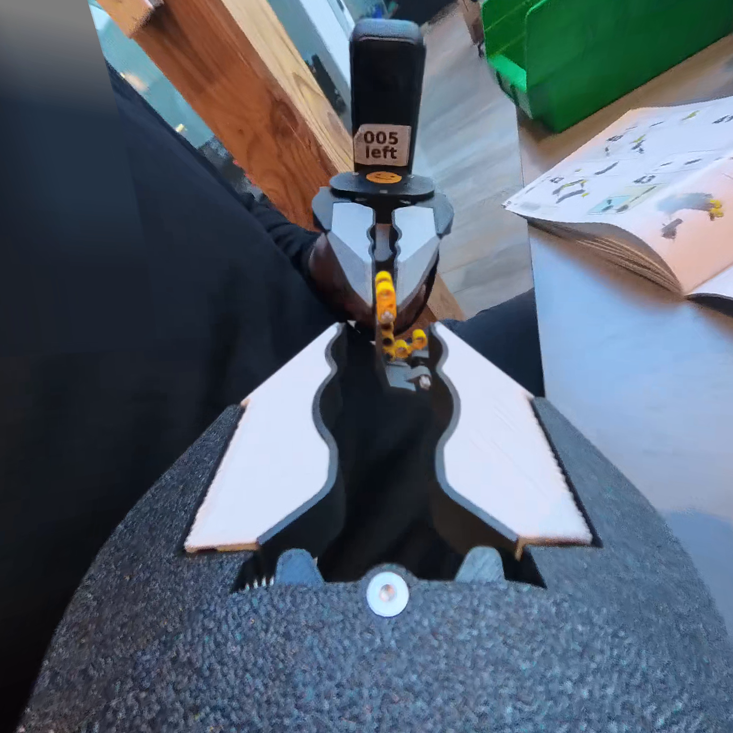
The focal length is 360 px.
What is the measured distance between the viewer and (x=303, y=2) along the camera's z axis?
3432 millimetres

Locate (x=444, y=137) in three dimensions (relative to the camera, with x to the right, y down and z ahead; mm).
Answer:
(572, -1642, 2526)

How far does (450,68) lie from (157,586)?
4806 mm

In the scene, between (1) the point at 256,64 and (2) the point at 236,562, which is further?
(1) the point at 256,64

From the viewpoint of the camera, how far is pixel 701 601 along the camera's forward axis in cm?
5.2

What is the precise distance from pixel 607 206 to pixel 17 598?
0.345 metres

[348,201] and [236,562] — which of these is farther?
[348,201]

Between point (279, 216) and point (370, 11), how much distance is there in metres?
5.738

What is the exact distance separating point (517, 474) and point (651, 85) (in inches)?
16.25

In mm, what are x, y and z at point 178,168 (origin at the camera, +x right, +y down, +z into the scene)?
(-133, -142, 268)

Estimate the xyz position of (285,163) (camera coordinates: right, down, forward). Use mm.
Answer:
(-162, -417, 751)

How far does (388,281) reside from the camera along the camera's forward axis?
15.7 cm

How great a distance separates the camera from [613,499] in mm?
67

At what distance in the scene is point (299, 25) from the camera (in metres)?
3.590

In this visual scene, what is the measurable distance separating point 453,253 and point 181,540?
5.413 feet

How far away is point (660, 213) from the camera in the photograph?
174 mm

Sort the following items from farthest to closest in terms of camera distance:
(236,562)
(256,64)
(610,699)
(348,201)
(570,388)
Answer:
(256,64)
(348,201)
(570,388)
(236,562)
(610,699)

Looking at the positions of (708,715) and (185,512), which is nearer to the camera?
(708,715)

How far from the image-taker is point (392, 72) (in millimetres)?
214

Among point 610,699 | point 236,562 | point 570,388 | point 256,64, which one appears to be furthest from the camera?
point 256,64

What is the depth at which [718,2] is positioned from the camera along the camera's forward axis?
26.0cm

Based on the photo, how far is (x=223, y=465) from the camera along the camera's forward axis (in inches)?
3.10

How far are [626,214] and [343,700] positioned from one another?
0.238 metres
